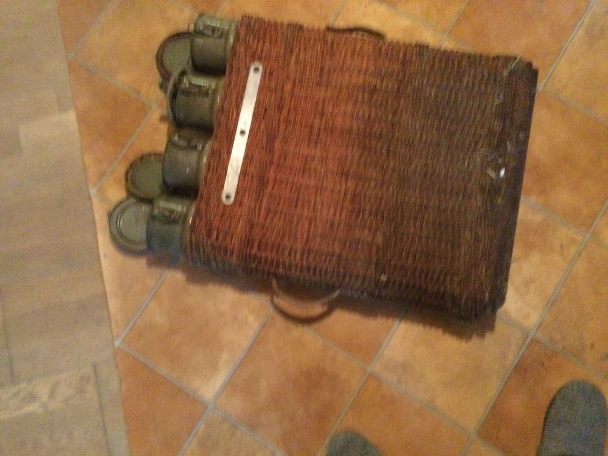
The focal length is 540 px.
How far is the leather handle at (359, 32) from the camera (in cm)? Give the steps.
Edge pixels: (325, 27), (385, 35)
True size ≈ 10.6 cm
Size in pixels = √((385 - 325)² + (35 - 27)²) = 61 px
Depth = focal length · true size / size in pixels = 540 · 10.6 / 61 = 93.8 cm
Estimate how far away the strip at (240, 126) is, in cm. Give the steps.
Edge pixels: (258, 62), (225, 204)
True size ≈ 24.5 cm
Size in pixels = √((258 - 225)² + (204 - 62)²) = 146 px
Depth = focal length · true size / size in pixels = 540 · 24.5 / 146 = 90.6 cm
